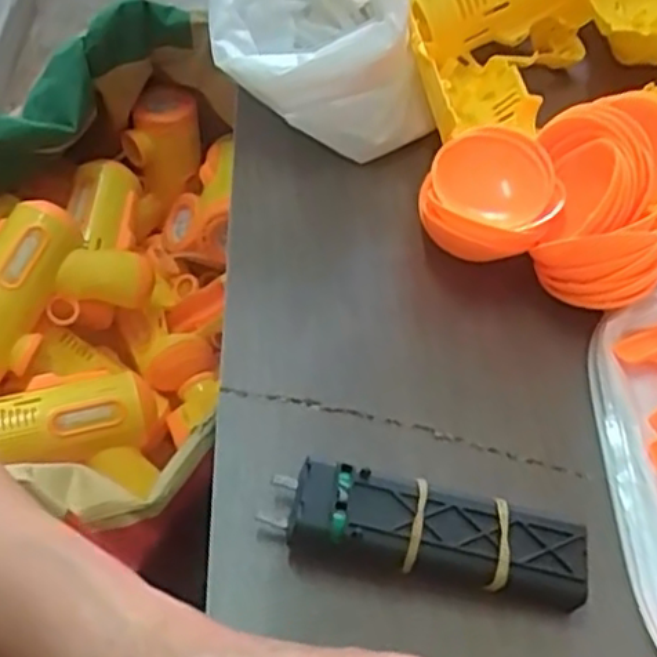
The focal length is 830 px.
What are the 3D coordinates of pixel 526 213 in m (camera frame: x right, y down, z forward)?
(0.092, -0.054, 0.389)

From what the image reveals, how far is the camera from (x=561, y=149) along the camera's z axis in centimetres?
40.1

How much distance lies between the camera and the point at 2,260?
22.87 inches

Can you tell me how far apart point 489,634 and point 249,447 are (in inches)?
4.51

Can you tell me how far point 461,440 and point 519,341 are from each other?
2.48 inches

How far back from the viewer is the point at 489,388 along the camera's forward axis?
37.4 centimetres

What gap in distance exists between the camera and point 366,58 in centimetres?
40.9

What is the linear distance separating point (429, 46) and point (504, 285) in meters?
0.141

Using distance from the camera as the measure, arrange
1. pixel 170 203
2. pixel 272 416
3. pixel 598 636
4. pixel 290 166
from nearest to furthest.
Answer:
pixel 598 636 → pixel 272 416 → pixel 290 166 → pixel 170 203

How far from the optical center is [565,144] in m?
0.399

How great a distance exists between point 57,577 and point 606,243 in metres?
0.257

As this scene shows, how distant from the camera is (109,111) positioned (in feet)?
2.185

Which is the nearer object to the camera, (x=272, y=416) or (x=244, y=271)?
(x=272, y=416)

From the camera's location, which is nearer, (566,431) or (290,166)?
(566,431)

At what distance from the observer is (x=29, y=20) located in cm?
156.8

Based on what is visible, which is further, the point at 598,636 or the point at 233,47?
the point at 233,47

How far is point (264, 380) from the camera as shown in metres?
0.360

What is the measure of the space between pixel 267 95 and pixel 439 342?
0.151 m

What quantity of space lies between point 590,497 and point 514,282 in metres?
0.110

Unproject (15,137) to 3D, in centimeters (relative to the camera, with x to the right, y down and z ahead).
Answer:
(-23.7, -14.5, 61.2)

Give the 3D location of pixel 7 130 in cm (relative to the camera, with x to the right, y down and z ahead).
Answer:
(-24.1, -14.9, 60.7)

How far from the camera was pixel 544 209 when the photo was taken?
38.8cm

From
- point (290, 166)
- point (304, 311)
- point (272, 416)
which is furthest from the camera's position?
point (290, 166)
